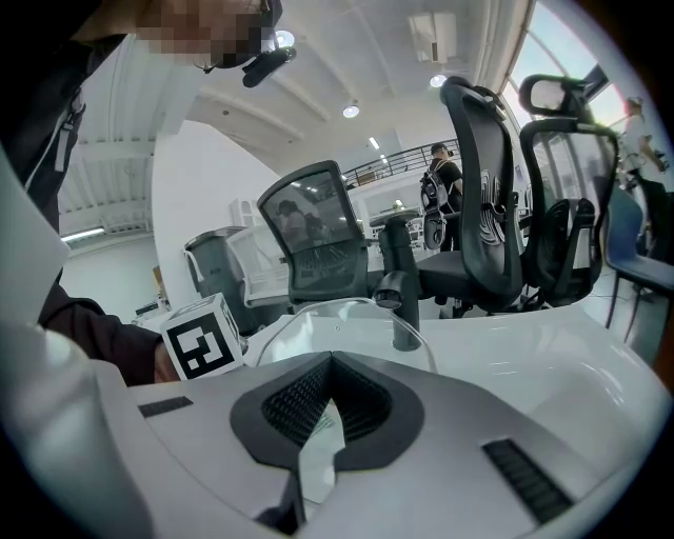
farther from camera: the surface at (328, 238) or the surface at (280, 376)? surface at (328, 238)
Find the distance between the surface at (421, 283) and the surface at (198, 374). (Unit: centimeters) No need to be exact. Number only. 63
Camera distance of the surface at (257, 140) (centimeters)? No need to be exact. Number only. 398
